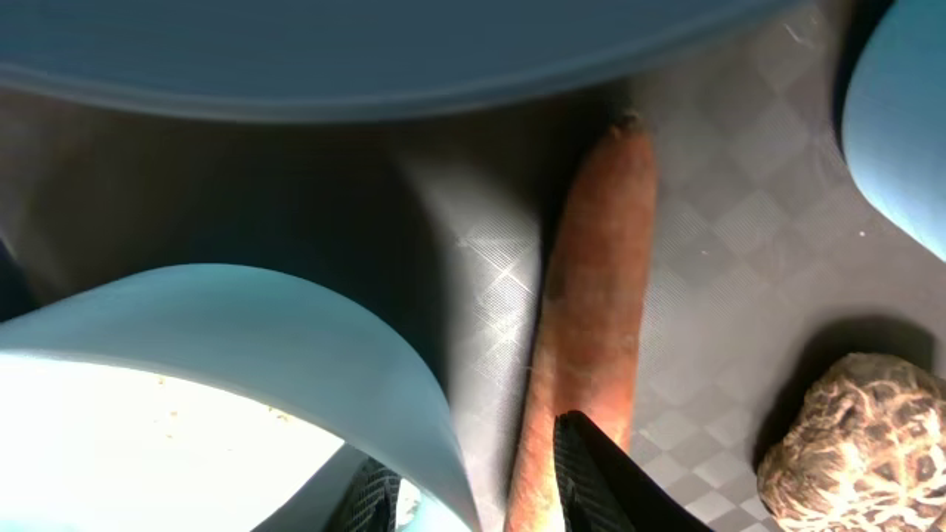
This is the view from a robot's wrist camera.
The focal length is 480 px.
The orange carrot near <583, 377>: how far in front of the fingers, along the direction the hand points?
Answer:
0.4 in
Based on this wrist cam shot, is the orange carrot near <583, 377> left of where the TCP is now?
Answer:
no
